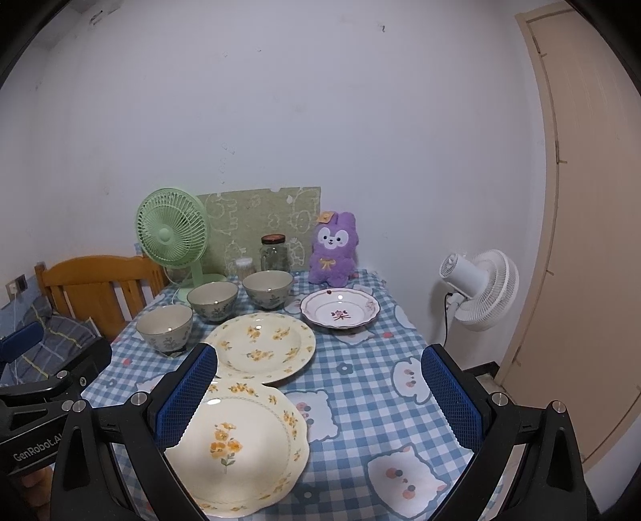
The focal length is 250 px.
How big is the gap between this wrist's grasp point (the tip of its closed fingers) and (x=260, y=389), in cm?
24.3

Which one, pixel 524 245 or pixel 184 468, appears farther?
pixel 524 245

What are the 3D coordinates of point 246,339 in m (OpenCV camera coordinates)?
(-0.145, 0.128, 0.471)

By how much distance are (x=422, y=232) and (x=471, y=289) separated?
266 mm

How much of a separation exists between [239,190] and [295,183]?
0.578 ft

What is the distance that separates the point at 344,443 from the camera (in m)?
0.27

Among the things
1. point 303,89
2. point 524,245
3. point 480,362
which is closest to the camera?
point 303,89

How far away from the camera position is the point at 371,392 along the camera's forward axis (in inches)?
13.80

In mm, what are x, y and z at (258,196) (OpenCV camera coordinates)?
(-186, -245, 726)

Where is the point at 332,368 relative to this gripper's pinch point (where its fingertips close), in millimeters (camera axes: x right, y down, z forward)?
(24, 124, 278)

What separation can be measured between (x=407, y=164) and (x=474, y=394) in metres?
0.81

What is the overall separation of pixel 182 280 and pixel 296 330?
0.55m

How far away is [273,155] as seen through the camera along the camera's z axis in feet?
2.23

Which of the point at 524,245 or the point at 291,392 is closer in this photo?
the point at 291,392

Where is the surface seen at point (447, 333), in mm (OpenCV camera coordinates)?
(461, 205, 779)

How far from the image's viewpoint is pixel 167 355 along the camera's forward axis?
416 millimetres

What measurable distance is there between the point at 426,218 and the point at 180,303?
33.15 inches

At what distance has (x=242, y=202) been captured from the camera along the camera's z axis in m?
0.73

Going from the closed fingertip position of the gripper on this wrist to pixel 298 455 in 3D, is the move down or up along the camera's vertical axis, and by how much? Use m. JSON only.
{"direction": "down", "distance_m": 0.167}

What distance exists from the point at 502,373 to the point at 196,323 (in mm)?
1533

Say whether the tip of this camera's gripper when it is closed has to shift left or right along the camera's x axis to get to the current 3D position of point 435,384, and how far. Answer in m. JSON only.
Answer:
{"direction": "right", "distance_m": 0.050}

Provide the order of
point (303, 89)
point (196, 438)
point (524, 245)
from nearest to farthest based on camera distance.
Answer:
point (196, 438)
point (303, 89)
point (524, 245)

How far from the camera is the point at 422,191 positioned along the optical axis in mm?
759

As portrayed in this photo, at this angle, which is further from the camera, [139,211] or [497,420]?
[139,211]

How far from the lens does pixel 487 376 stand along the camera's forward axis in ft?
3.81

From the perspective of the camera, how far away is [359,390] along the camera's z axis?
355mm

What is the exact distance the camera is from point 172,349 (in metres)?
0.40
